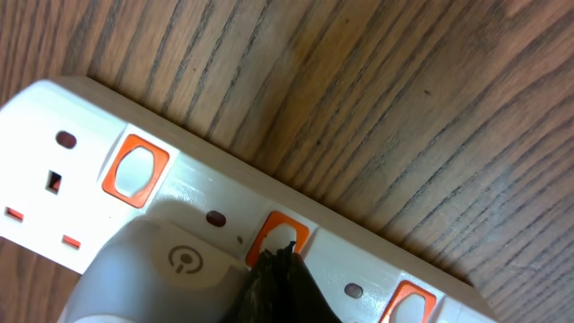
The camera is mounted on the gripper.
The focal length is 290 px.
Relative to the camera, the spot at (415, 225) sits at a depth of 4.6 inches.
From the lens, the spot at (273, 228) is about 3.9 inches away.
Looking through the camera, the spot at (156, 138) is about 3.8 inches away.
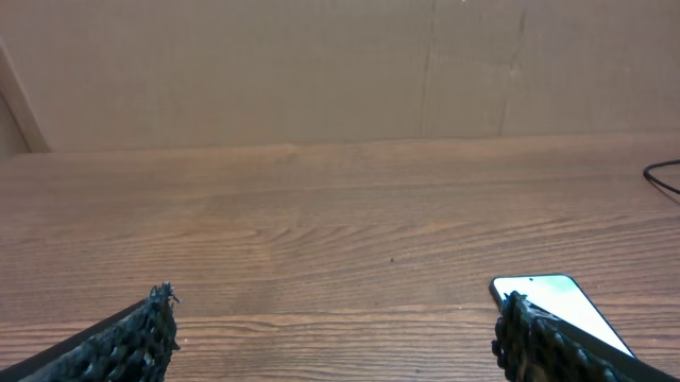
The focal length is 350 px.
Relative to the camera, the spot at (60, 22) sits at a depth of 20.3 inches.
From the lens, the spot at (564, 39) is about 21.5 inches away.
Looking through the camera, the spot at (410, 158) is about 21.7 inches away.
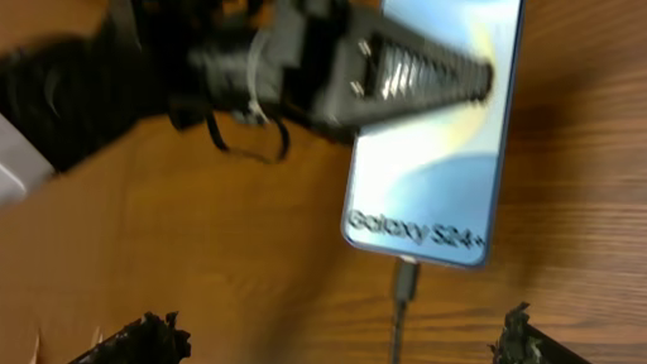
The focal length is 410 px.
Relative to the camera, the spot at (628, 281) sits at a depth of 9.6 inches.
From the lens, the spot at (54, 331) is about 33.0 inches away.
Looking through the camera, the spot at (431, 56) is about 7.5 inches away.
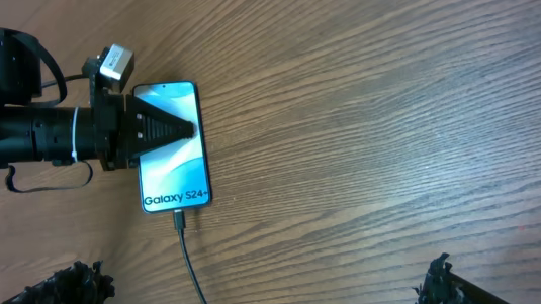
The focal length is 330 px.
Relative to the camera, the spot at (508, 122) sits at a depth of 9.4 inches.
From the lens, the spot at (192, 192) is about 14.7 inches away.
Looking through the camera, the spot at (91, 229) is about 19.6 inches away.
